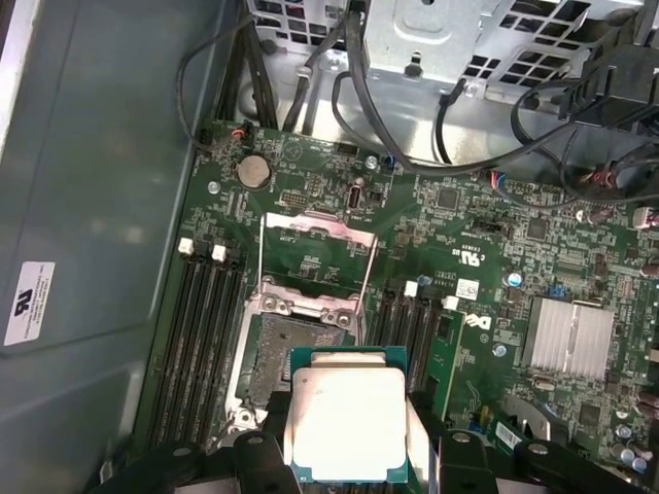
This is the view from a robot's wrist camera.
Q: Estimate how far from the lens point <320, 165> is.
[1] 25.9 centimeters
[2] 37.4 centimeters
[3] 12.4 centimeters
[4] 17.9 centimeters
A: 1
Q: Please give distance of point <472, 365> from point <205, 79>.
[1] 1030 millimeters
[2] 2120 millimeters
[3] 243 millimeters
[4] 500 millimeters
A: 3
